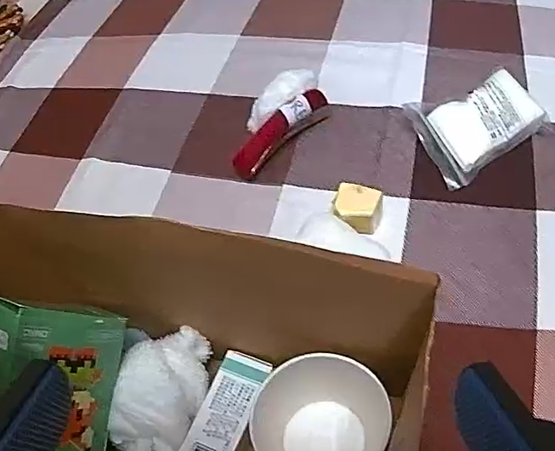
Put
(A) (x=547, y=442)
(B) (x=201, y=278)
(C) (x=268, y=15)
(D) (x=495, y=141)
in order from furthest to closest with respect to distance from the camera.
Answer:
(C) (x=268, y=15) > (D) (x=495, y=141) > (B) (x=201, y=278) > (A) (x=547, y=442)

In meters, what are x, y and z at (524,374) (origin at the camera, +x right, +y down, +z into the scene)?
(0.159, 0.096, 0.301)

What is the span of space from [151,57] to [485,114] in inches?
14.11

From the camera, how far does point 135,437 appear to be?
0.911 ft

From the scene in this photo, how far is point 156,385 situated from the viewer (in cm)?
28.2

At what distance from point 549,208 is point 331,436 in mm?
236

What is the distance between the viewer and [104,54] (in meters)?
0.571

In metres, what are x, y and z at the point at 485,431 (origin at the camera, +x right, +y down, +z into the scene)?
(0.045, 0.044, 0.101)

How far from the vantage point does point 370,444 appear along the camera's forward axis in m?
0.270

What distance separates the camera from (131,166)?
18.03 inches

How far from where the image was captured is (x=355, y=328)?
0.233m

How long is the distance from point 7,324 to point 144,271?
0.074 meters

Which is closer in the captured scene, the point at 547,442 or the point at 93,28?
the point at 547,442

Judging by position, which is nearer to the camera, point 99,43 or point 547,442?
point 547,442

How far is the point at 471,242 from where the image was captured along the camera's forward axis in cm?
36.1

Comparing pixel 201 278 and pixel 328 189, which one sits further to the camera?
pixel 328 189

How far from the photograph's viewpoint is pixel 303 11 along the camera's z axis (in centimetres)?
55.3

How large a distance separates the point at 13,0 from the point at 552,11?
76.6 centimetres

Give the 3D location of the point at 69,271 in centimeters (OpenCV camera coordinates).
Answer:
(-11.4, 2.6, 27.3)

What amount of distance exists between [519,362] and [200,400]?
20.2 centimetres

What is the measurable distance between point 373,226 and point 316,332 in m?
0.141

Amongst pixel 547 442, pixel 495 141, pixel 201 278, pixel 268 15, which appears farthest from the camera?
pixel 268 15

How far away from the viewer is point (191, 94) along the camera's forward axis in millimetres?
500
